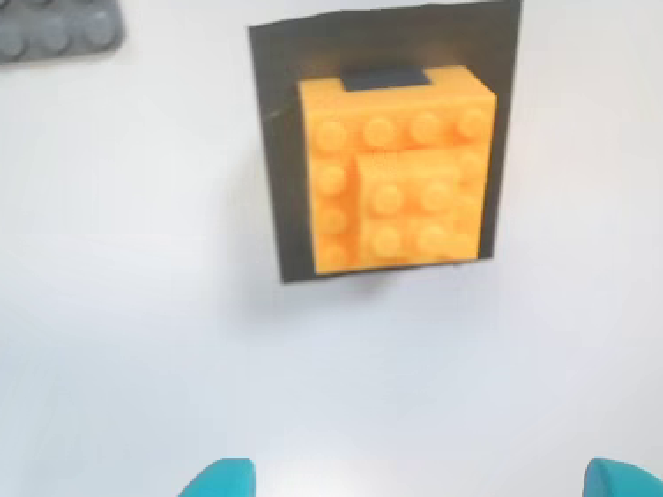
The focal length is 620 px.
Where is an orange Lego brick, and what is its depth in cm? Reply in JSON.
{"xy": [399, 155], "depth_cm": 9.9}
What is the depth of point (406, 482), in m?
0.18
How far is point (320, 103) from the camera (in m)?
0.10
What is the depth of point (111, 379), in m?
0.15
